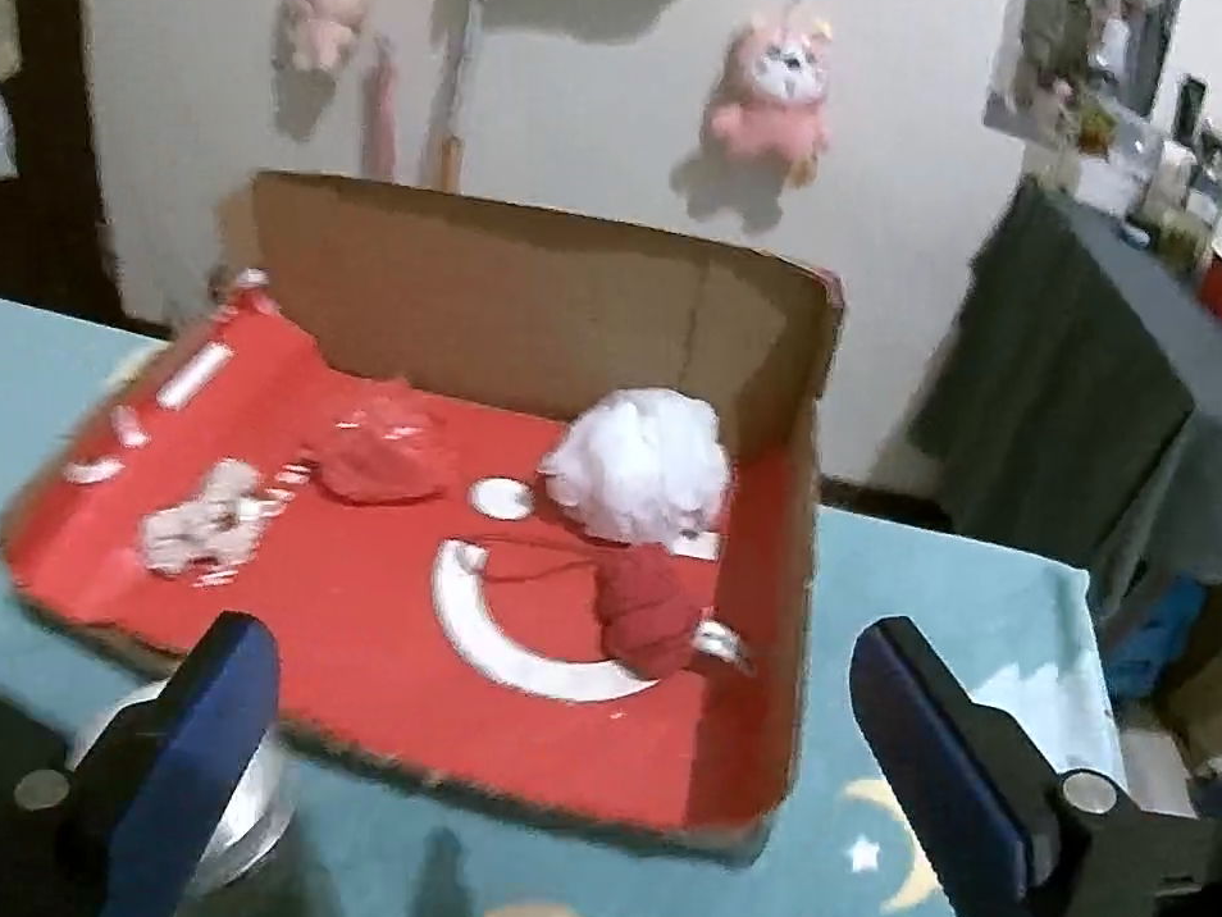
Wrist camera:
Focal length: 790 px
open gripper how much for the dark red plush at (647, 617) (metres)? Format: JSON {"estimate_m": 0.04}
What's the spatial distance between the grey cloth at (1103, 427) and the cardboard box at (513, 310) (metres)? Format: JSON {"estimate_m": 0.66}
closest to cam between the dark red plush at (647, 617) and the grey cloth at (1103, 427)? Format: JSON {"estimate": "dark red plush"}
